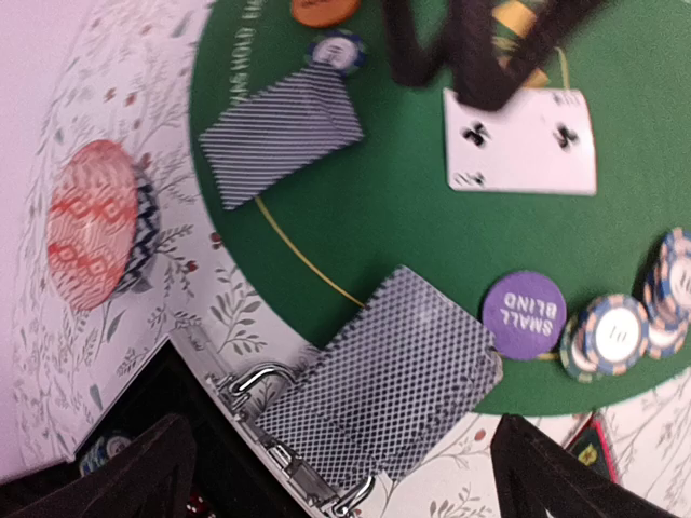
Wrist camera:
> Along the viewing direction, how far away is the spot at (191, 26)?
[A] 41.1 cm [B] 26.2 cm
B
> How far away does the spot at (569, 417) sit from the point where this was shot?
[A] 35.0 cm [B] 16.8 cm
B
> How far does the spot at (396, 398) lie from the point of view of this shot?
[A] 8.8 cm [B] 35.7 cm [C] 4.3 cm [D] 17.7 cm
D
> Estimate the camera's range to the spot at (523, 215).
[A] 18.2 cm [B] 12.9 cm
A
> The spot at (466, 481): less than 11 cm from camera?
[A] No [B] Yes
A
